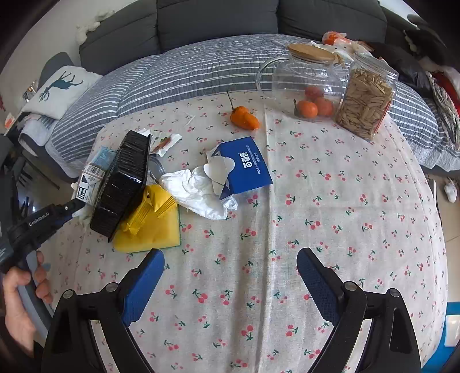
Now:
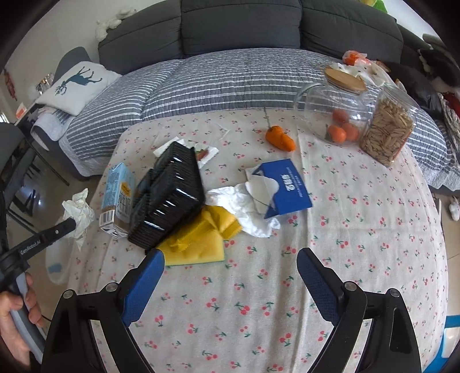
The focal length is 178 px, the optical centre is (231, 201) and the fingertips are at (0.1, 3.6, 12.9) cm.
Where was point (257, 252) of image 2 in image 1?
[214, 236]
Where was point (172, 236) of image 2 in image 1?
[124, 220]
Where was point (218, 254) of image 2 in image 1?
[172, 238]
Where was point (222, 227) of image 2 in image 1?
[156, 206]
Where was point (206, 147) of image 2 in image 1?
[170, 134]
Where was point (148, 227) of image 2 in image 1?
[102, 213]
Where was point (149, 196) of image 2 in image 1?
[104, 184]
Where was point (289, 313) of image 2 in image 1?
[249, 303]
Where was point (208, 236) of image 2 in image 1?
[159, 220]
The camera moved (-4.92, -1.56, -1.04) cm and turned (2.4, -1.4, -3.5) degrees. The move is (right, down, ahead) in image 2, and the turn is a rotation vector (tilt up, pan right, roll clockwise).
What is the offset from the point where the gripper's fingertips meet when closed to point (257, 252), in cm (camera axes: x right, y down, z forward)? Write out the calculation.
Same point in image 1: (214, 236)
Lens distortion: small
With the camera's turn undone = (214, 236) rotated by (-2.4, 1.4, 3.5) degrees = (216, 243)
Shift in x = 216 - 257 = -41 px
Pixels from centre = 216 - 231 = -15 px
Depth = (focal length · move right - pixels from centre · move ahead) / shift = (178 · (-4.92) - (-15) · (-1.04)) / (-41) = (-875.76 - 15.6) / (-41) = -891.36 / (-41) = 21.7 cm
Right of the camera ≈ 3.3 cm
Down from the camera ≈ 6.5 cm
From the fingertips = (right, down, depth) - fingertips = (3.3, 6.5, 21.7) - (0.1, 3.6, 12.9) = (3.2, 2.9, 8.8) cm
Would the fingertips close on that exact spot? no
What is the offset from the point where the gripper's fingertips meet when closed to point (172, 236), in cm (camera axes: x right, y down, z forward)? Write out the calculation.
Same point in image 1: (124, 220)
Lens distortion: too large to triangulate
Estimated depth ≈ 17.5 cm
Right of the camera ≈ -6.2 cm
Down from the camera ≈ 3.6 cm
From the fingertips = (right, down, depth) - fingertips = (-6.2, 3.6, 17.5) - (0.1, 3.6, 12.9) = (-6.3, 0.0, 4.6) cm
Would the fingertips close on that exact spot? no
